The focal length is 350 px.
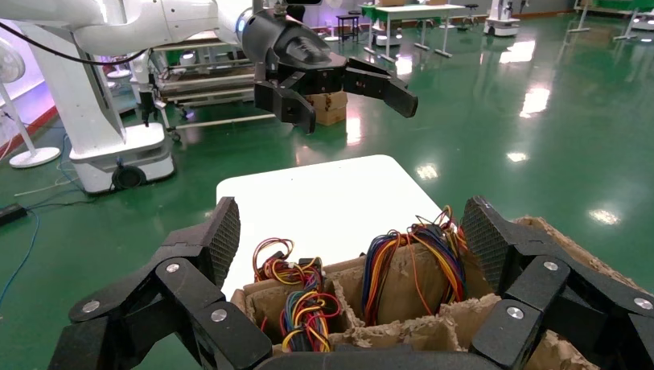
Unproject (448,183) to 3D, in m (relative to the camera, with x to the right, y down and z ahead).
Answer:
(0.696, -0.007, 2.008)

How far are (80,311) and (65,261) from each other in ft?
6.45

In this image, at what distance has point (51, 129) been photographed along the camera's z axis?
2952 millimetres

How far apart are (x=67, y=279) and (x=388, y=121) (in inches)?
88.33

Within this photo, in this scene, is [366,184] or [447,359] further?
[366,184]

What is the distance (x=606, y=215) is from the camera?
170.8 centimetres

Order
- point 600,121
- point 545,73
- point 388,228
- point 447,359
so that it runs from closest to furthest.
point 447,359 → point 388,228 → point 600,121 → point 545,73

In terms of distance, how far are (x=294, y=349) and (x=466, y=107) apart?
9.754ft

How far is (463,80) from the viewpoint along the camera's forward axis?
11.431 ft

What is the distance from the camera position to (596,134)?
7.904 feet

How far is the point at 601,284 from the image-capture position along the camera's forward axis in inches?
3.55

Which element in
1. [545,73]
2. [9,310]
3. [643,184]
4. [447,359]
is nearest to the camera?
[447,359]

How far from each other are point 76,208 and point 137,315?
2344mm

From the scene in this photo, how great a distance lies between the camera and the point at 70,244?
1.73 meters

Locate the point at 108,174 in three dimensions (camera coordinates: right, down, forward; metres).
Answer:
(-1.260, -0.062, 2.007)

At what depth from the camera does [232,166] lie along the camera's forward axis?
232.7cm

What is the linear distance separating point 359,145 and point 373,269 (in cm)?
211.3

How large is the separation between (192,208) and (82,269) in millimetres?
579

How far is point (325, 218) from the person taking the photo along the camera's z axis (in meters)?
0.87

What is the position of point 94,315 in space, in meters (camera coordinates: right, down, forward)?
(-0.055, 0.031, 0.082)

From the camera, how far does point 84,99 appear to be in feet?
5.71

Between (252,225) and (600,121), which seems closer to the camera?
(252,225)

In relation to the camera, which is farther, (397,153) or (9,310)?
(397,153)
